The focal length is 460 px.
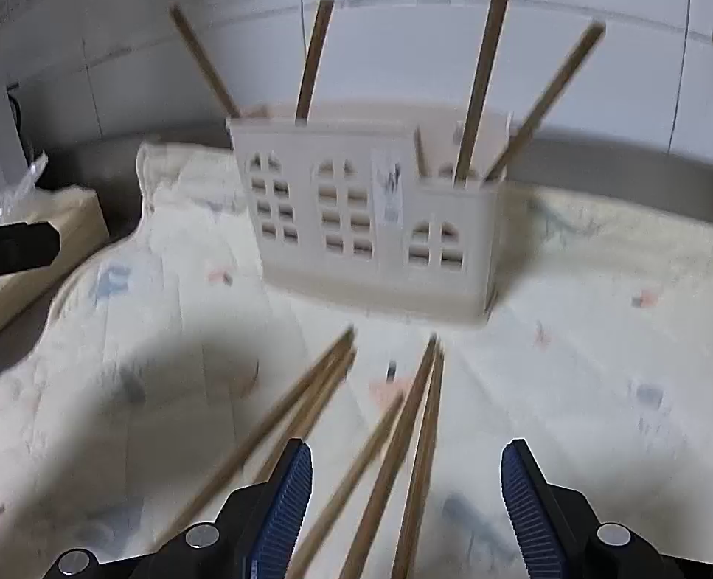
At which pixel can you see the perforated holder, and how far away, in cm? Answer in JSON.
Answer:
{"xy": [375, 218], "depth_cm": 29.4}

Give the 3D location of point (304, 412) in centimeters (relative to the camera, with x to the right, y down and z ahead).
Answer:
(-3.2, 7.3, 26.4)

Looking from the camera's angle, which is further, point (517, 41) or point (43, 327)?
point (43, 327)

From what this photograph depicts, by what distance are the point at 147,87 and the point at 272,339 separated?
0.37 m

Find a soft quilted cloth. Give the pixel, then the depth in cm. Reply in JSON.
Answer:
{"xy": [626, 366], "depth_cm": 26.6}

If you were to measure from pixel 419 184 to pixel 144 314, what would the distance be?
10.09 inches

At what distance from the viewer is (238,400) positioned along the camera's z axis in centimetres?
28.2

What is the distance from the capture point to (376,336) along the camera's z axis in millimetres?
316

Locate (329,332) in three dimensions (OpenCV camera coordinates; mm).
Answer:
(-19, 30, 326)

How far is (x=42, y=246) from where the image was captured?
158 mm

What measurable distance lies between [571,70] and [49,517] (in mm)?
377

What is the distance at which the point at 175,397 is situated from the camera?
0.29 meters

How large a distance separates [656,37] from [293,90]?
13.01 inches

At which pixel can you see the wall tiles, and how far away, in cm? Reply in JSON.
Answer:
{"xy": [626, 56], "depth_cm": 28.4}

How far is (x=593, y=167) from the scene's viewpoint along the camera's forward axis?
1.072 feet

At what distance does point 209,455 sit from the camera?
0.810 ft

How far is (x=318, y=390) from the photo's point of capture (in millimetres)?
279

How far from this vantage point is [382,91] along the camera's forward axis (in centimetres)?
38.5

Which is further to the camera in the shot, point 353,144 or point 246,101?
point 246,101
